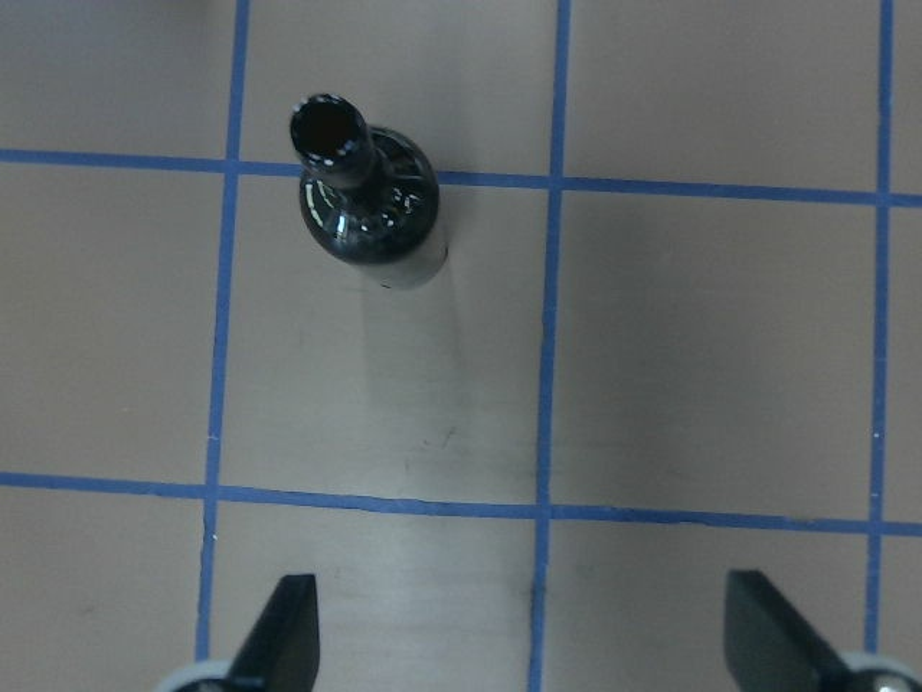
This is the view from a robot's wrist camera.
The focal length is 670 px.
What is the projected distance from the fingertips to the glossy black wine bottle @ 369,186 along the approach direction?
around 14.8 centimeters

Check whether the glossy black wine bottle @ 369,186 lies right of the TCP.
nope

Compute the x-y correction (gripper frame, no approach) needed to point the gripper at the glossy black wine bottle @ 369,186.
left by 5.5 centimeters and up by 11.4 centimeters

